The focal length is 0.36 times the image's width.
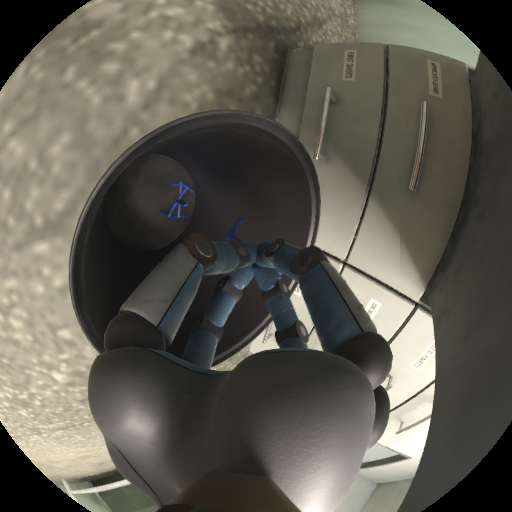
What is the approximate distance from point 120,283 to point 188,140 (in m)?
0.186

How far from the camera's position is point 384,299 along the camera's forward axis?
30.5 centimetres

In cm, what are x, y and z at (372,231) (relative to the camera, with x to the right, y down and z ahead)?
(22.3, -4.7, 30.0)

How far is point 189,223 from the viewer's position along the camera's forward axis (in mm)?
373

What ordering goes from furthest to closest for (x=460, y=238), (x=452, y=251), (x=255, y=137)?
1. (x=452, y=251)
2. (x=460, y=238)
3. (x=255, y=137)

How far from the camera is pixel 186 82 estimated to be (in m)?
0.214

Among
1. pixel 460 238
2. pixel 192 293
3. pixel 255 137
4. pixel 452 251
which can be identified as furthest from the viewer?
pixel 452 251

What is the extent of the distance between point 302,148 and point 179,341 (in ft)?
0.761

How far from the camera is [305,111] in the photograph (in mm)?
318

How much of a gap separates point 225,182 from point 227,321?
206 mm

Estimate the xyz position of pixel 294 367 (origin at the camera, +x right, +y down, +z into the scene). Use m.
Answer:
(0.007, 0.021, 0.029)

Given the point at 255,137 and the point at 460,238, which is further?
the point at 460,238

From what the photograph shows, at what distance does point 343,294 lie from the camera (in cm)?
6.8

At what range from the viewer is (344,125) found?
0.898 ft

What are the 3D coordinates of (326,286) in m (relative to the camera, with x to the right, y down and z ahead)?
(0.030, 0.013, 0.075)

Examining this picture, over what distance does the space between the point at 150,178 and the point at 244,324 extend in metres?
0.292

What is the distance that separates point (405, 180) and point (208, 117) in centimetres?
33.4

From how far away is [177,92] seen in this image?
21.7cm

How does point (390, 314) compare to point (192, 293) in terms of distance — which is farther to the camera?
point (390, 314)

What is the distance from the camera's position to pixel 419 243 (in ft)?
0.776

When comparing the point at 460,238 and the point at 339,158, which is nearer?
the point at 460,238

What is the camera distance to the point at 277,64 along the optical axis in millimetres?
297

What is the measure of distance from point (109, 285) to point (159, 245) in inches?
8.19
